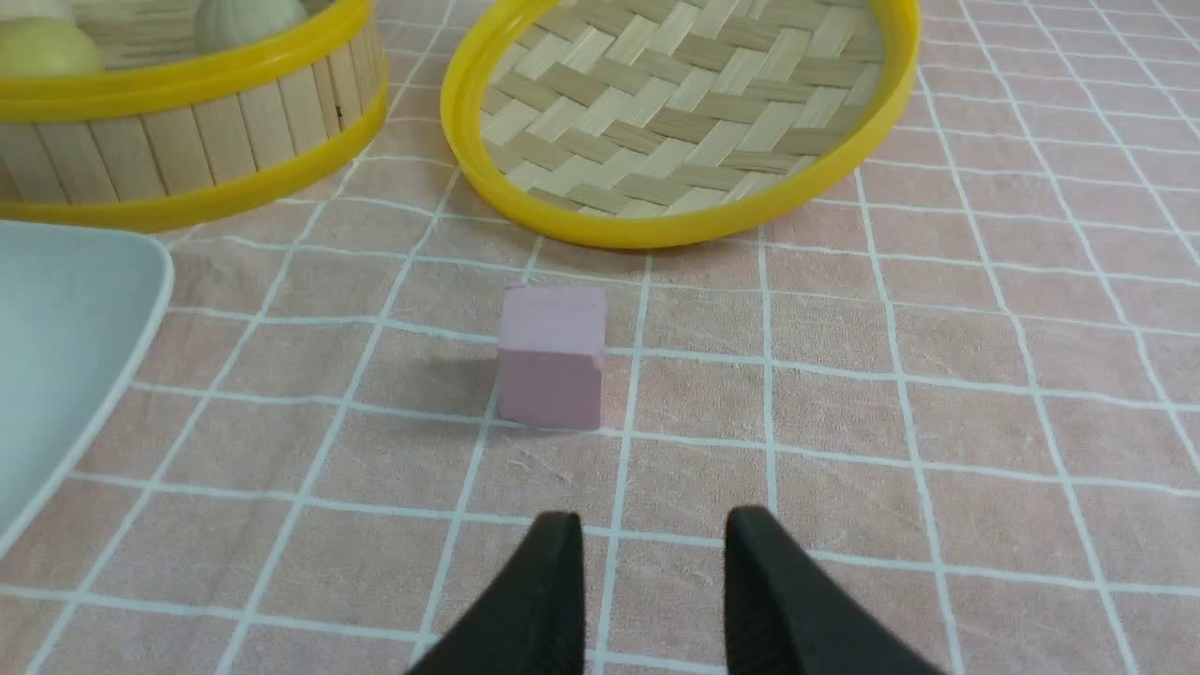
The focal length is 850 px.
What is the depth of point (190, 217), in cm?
36.1
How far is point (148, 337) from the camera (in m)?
0.278
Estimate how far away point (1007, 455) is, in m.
0.282
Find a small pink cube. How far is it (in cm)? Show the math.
Position in the image: (551, 315)
Edge pixels: (547, 426), (554, 286)
Size in pixels = √((554 − 547)² + (426 − 286)²) = 140 px
Real size ≈ 4.7 cm
Depth = focal length × real size ÷ size in pixels = 850 × 4.7 ÷ 140 = 28.5 cm
